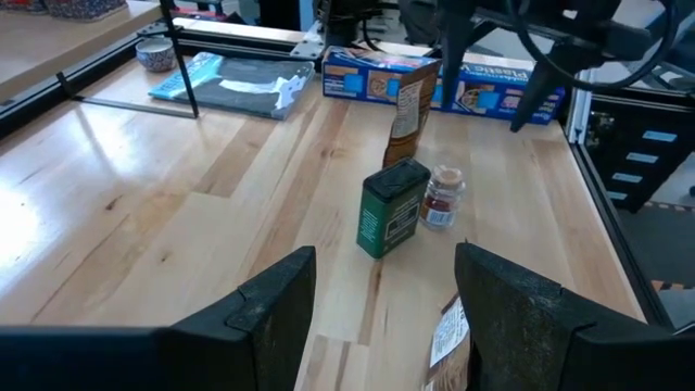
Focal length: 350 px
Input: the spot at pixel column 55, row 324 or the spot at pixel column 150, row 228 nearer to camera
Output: the spot at pixel column 55, row 324
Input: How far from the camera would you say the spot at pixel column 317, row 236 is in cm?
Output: roughly 35.1 centimeters
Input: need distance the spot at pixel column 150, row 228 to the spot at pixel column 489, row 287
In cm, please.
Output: roughly 35.0 centimeters
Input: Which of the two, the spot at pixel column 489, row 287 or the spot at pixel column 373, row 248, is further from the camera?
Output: the spot at pixel column 373, row 248
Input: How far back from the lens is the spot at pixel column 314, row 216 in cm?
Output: roughly 36.9 centimeters
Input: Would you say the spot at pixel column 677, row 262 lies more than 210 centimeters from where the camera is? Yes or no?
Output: no
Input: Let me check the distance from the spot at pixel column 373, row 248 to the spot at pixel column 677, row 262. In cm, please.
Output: roughly 159.5 centimeters
